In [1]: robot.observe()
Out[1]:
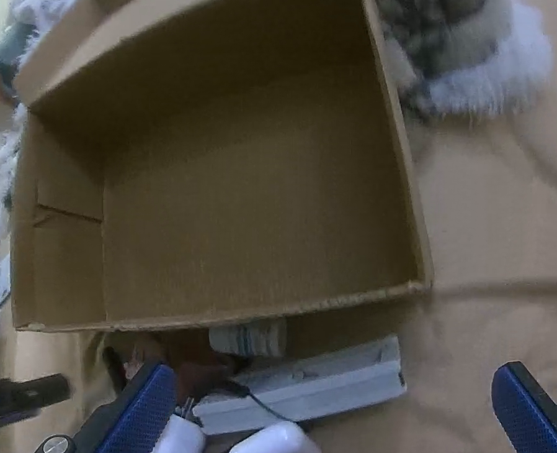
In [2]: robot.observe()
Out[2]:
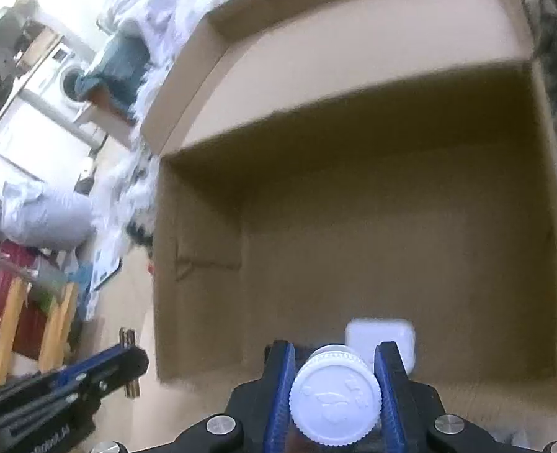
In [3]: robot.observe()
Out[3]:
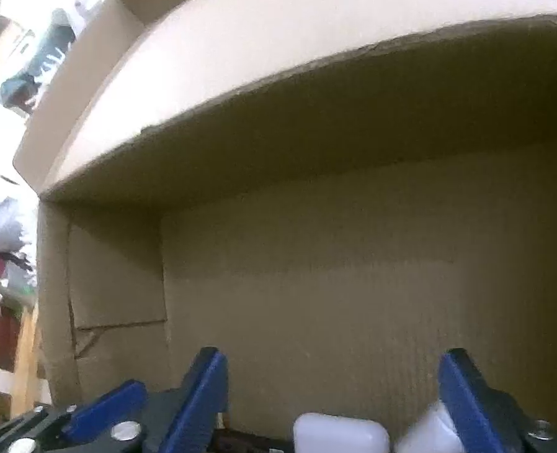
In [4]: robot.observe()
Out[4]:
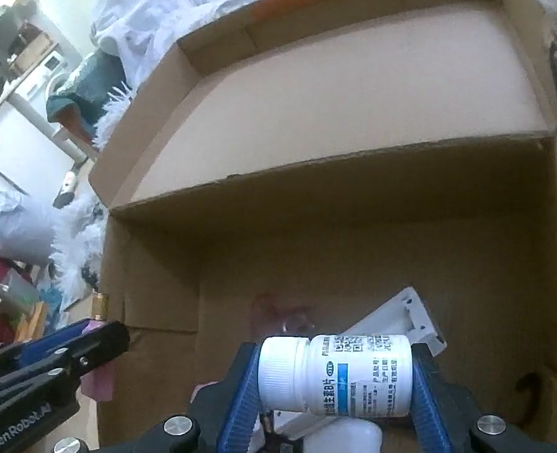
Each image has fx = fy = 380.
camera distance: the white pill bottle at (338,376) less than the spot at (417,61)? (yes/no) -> Yes
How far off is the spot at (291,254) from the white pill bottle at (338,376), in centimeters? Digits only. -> 19.4
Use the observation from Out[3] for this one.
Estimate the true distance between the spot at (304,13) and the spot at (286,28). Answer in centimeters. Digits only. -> 0.9
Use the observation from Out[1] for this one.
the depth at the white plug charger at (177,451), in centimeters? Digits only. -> 19.7
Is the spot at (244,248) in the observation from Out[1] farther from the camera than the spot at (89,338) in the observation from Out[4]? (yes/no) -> Yes
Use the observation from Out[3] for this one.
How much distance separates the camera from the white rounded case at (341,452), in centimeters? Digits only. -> 17.0
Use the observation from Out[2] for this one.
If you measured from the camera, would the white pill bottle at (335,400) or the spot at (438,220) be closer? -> white pill bottle at (335,400)
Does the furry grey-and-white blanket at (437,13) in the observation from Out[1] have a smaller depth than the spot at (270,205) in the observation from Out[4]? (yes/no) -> No
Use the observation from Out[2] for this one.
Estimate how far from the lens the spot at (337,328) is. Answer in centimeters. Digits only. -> 30.1
